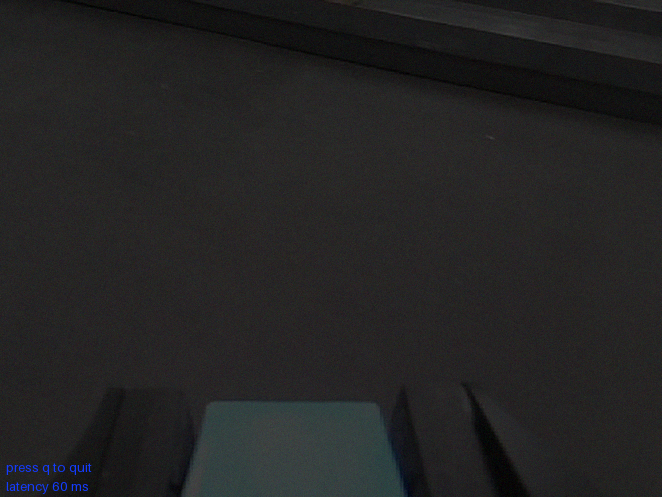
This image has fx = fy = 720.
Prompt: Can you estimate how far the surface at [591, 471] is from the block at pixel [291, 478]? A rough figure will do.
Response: Approximately 19 inches.

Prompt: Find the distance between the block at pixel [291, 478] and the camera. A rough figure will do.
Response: Somewhere near 4 inches.

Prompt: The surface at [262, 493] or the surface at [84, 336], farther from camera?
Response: The surface at [84, 336] is deeper.

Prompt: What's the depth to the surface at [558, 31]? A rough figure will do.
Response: I'd say 42 inches.

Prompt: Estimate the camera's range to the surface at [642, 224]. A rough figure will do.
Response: Roughly 30 inches.

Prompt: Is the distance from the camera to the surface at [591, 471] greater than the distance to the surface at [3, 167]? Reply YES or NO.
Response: NO.

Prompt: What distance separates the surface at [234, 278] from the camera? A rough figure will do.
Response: About 25 inches.

